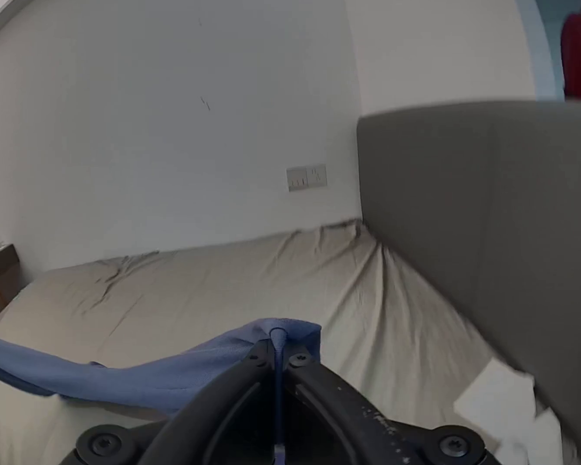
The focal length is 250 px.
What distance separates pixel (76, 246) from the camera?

1.054 meters

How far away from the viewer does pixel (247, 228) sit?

1.141 meters

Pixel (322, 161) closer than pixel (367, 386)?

nope

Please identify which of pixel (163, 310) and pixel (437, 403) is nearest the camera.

pixel (437, 403)

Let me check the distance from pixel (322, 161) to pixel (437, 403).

0.974 meters

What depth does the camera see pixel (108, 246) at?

1.082 meters

